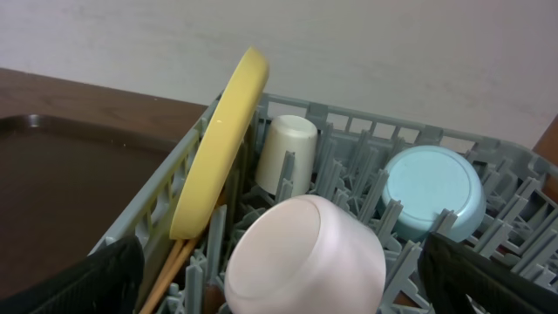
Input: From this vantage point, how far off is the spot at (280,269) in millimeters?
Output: 174
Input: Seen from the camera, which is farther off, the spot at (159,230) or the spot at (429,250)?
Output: spot at (159,230)
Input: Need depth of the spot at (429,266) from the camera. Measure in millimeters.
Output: 88
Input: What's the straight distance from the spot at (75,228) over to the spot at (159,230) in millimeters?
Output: 122
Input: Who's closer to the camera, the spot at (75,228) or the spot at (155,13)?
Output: spot at (75,228)
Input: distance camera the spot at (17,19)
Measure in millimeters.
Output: 555
